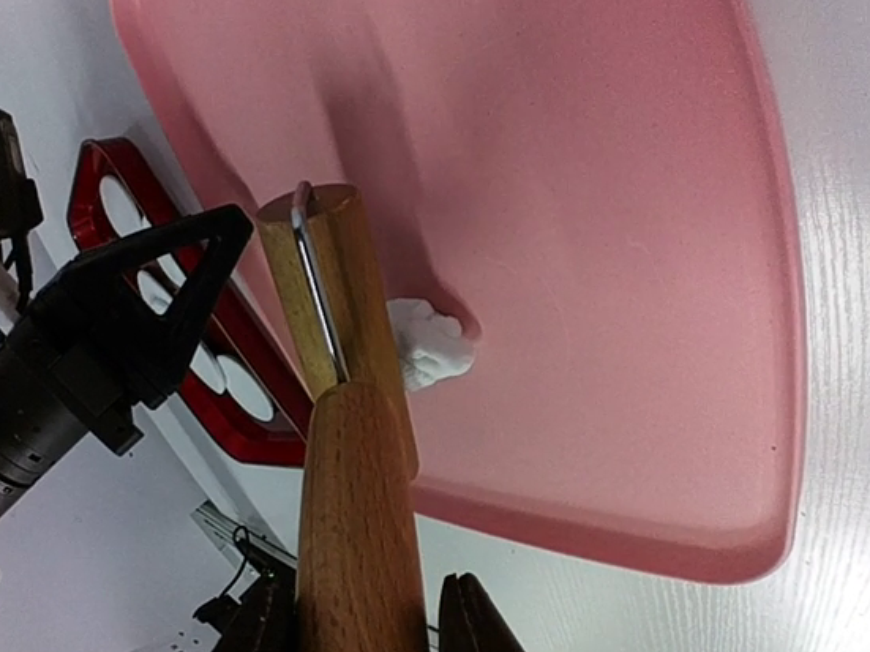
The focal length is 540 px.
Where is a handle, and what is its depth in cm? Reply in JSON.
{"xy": [363, 649], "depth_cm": 7.5}
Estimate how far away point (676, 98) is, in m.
0.10
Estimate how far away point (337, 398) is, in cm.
14.2
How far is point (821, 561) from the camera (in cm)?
13.7
